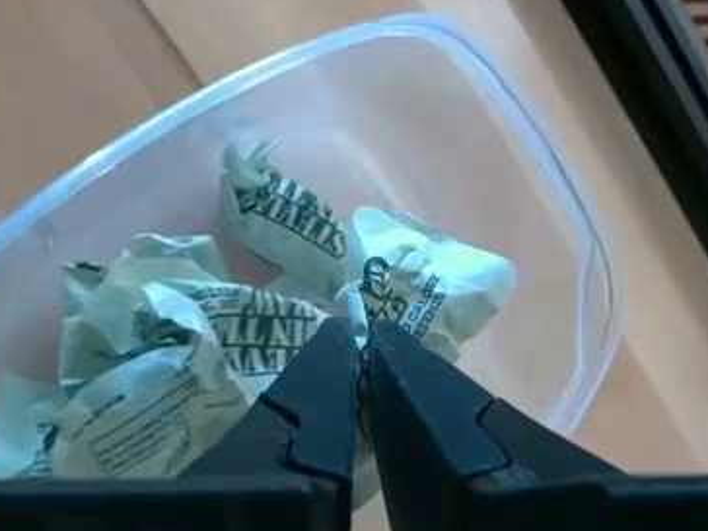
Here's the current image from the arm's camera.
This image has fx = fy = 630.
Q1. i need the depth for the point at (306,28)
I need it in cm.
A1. The depth is 16.9cm.

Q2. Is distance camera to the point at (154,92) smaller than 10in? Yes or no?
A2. Yes.

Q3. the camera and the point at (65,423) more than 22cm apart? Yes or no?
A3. No.

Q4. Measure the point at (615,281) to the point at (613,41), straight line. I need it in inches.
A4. Somewhere around 3.2in.

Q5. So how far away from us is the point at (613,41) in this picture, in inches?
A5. Its depth is about 8.5in.

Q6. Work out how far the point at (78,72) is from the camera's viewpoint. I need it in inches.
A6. Depth: 5.6in.

